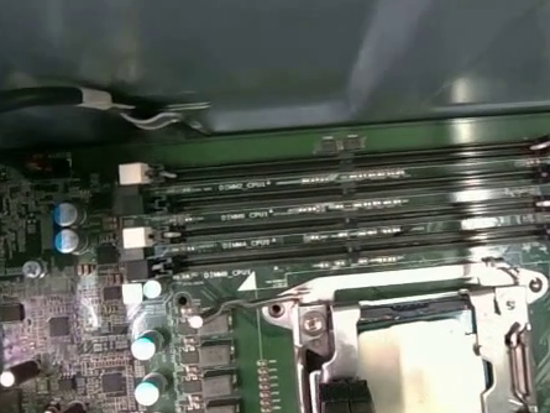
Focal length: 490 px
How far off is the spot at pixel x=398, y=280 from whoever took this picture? approximately 170 millimetres
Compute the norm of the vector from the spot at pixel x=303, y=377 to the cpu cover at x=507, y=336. approximately 72 millimetres
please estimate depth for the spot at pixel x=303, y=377 approximately 167 millimetres
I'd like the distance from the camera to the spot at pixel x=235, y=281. approximately 173 millimetres
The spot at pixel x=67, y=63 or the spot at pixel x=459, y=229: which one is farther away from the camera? the spot at pixel x=459, y=229
